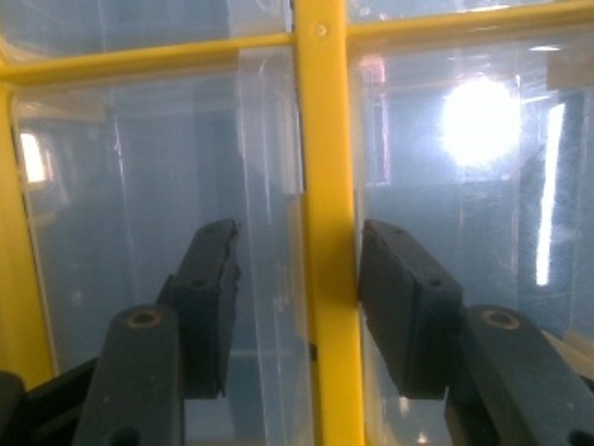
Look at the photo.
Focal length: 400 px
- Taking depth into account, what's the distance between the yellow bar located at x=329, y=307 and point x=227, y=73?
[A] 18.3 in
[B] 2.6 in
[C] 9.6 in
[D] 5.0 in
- B
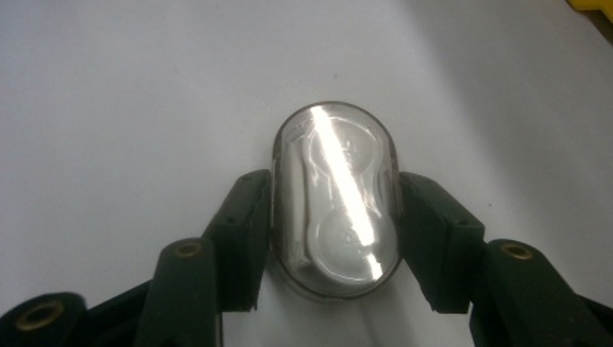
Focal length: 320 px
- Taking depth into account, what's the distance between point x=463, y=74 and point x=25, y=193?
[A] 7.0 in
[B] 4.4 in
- A
